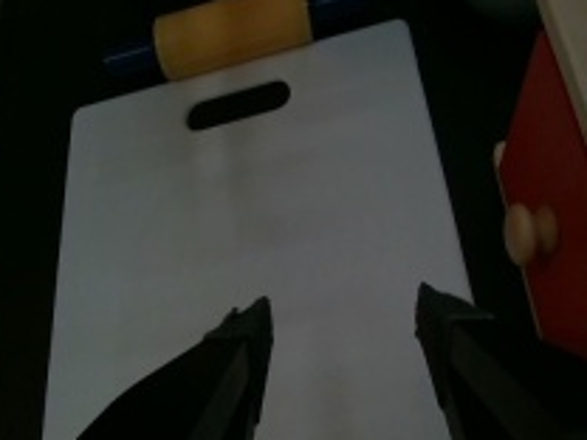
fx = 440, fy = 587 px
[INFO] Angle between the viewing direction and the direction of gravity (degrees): 33
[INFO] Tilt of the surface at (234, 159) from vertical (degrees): 90
